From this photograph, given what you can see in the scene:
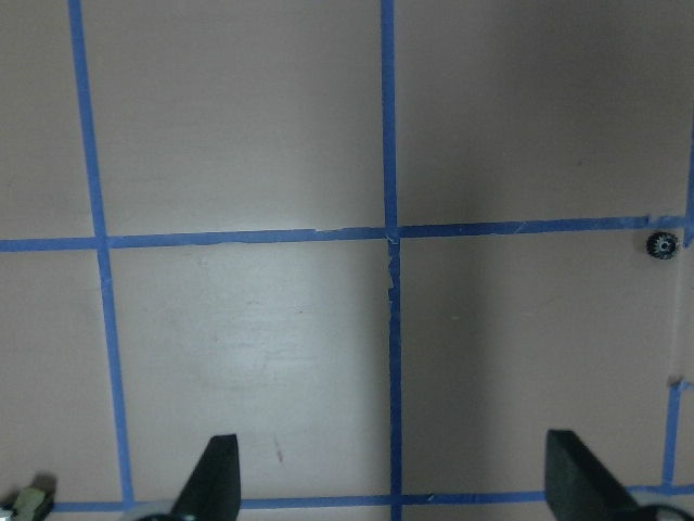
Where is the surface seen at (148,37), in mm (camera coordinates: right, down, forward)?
(-156, -173, 387)

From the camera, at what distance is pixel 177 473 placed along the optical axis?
0.449 metres

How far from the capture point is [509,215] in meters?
0.408

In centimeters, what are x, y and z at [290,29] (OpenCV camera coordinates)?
(-4.6, -17.8, 38.5)

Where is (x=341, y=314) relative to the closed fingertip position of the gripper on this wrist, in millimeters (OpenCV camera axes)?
(-20, -14, 263)

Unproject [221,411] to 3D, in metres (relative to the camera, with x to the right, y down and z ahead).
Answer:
(-0.112, 0.130, 0.439)

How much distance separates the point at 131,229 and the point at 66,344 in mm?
117

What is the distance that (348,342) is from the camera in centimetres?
42.8

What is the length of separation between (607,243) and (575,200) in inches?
1.80

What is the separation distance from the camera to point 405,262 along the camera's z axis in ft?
1.363

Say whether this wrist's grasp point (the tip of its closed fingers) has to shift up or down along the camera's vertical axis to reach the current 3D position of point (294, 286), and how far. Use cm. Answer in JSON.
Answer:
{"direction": "up", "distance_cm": 3.8}

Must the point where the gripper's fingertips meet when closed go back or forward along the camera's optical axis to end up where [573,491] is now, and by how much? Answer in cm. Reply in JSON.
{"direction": "back", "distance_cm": 3.3}

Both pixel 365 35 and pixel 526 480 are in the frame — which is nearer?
pixel 365 35

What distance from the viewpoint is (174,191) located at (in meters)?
0.407

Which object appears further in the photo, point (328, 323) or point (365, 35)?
point (328, 323)

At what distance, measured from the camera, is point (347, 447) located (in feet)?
1.456

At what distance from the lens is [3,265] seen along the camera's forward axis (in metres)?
0.418

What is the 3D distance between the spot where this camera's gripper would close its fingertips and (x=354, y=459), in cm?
30.9

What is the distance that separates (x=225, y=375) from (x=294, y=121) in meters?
0.221

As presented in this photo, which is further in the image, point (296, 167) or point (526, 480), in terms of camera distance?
point (526, 480)

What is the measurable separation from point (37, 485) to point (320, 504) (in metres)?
0.256

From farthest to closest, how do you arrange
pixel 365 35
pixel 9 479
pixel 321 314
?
pixel 9 479, pixel 321 314, pixel 365 35

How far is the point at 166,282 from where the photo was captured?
1.377 ft

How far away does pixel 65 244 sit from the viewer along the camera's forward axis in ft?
1.361

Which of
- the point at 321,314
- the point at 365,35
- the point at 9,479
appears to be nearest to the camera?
the point at 365,35

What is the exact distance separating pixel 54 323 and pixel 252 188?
206 millimetres
